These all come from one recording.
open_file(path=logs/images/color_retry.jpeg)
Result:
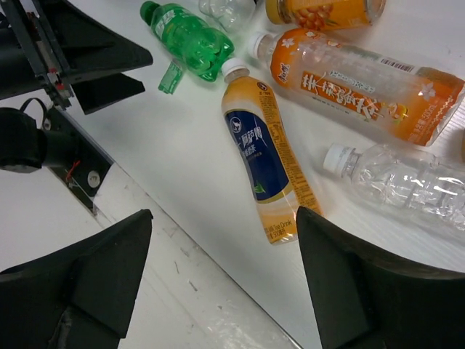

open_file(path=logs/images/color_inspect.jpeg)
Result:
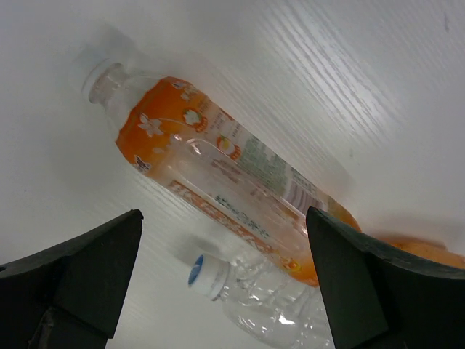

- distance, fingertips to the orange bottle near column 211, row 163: 3.5 cm
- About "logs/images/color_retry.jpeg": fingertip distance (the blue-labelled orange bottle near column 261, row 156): 15.9 cm
